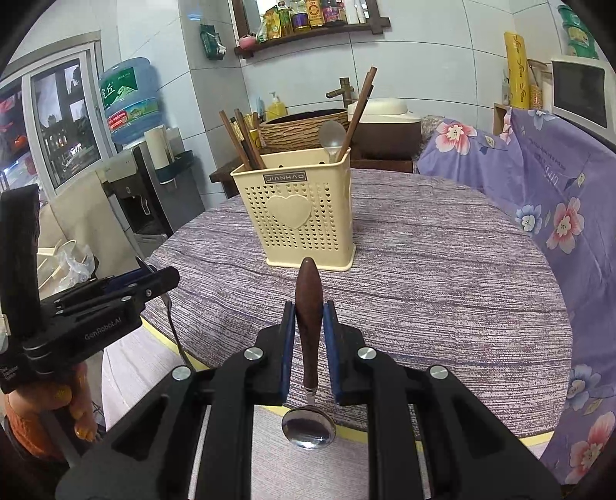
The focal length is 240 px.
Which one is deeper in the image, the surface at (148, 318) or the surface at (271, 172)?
Farther: the surface at (148, 318)
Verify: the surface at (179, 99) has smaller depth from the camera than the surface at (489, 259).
no
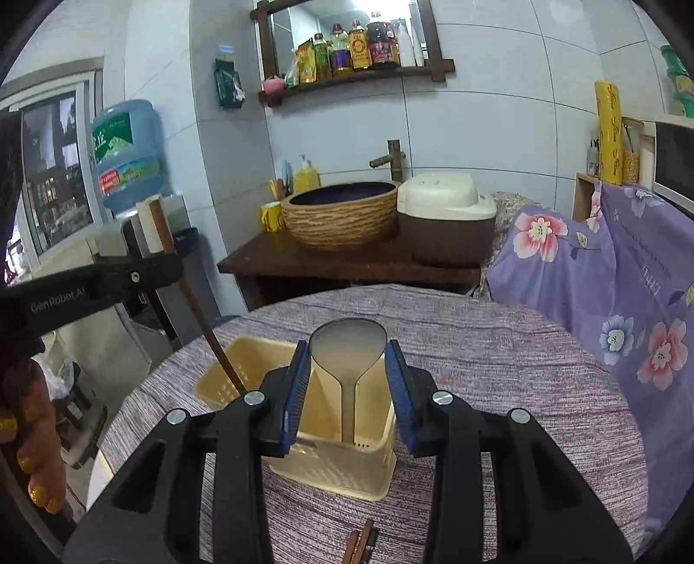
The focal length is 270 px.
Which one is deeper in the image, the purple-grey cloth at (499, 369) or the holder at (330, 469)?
Farther: the purple-grey cloth
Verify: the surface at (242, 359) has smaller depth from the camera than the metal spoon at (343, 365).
no
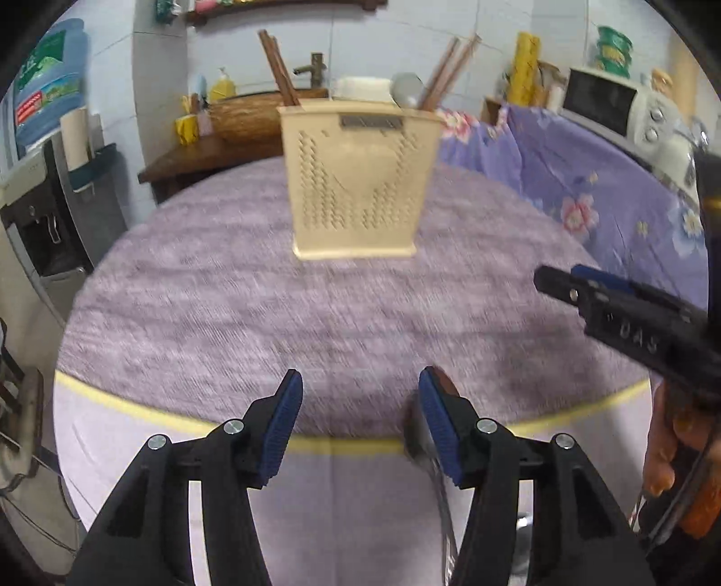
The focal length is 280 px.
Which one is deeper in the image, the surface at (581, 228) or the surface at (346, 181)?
Farther: the surface at (581, 228)
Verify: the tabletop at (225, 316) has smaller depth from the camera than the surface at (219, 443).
no
